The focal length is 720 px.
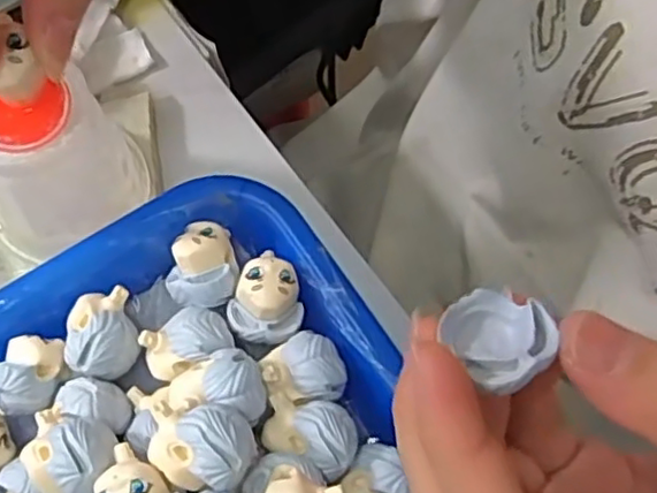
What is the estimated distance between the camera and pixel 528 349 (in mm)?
158

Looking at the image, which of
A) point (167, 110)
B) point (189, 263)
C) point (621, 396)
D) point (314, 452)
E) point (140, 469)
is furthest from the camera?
point (167, 110)

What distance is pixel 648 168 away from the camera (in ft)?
0.798

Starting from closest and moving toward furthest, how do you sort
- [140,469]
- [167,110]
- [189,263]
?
[140,469] < [189,263] < [167,110]

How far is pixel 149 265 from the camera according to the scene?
24.1cm

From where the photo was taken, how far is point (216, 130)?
0.923 ft

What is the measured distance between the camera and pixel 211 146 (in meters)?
0.279

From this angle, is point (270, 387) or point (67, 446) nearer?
point (67, 446)

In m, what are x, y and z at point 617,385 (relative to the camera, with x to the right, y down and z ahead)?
(0.057, 0.029, 0.154)

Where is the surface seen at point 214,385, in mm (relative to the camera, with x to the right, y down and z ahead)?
(-33, 40, 204)

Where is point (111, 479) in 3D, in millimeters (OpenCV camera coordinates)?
(-58, 62, 181)

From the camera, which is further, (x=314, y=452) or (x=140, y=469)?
(x=314, y=452)

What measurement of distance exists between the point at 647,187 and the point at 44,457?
20.3 centimetres

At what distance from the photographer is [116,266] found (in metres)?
0.234

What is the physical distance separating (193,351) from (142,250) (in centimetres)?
4.2

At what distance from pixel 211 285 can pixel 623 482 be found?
12.5 centimetres

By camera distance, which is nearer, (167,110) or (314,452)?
(314,452)

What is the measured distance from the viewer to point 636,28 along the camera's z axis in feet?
0.748

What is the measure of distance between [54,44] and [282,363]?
0.369 ft

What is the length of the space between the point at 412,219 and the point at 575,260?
0.082 m

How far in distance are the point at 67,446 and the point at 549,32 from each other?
207mm

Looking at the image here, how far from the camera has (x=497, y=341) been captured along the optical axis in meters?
0.171

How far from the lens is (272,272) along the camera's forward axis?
0.747ft
